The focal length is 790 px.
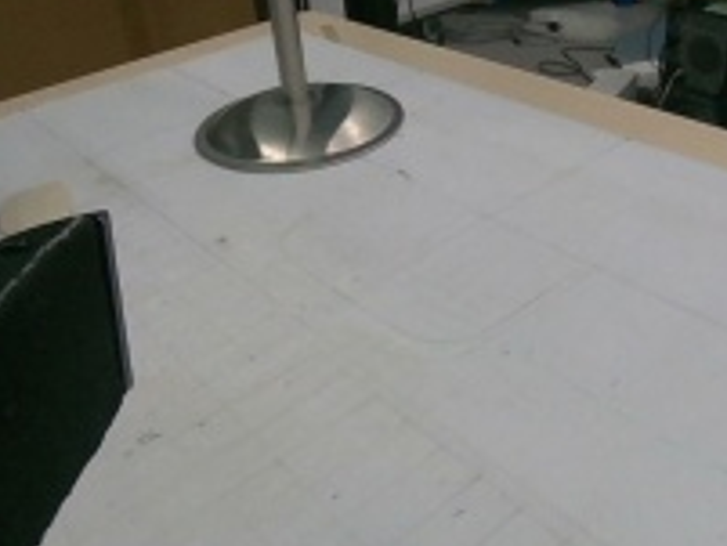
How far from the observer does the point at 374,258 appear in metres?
0.405

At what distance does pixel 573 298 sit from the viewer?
1.181ft

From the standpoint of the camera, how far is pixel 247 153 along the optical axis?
51.7cm

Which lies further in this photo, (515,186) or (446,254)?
(515,186)

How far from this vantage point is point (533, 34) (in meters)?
2.545

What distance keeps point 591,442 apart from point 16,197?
1.273ft

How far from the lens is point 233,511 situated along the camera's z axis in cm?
28.3

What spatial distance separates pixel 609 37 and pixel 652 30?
147 mm

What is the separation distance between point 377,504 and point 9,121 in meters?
0.493

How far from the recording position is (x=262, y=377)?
1.113ft

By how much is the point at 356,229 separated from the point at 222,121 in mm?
182

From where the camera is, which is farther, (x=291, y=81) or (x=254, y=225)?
(x=291, y=81)

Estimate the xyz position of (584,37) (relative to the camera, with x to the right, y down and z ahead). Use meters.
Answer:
(0.721, -0.767, 2.476)

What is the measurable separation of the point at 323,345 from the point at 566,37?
238.5 cm

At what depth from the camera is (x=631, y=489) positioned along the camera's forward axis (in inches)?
10.59

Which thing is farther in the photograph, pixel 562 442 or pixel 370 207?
pixel 370 207

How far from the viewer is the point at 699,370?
31.2 cm

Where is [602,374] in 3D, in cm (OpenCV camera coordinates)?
(9.7, 4.1, 31.6)

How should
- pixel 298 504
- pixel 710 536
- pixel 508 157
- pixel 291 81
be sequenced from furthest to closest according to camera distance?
1. pixel 291 81
2. pixel 508 157
3. pixel 298 504
4. pixel 710 536

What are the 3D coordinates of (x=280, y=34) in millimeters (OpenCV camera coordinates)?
(-55, -161, 521)

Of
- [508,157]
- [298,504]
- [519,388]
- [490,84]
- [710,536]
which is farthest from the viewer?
[490,84]

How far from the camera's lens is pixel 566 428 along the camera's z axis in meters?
0.296

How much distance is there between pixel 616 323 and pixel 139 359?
0.695 ft
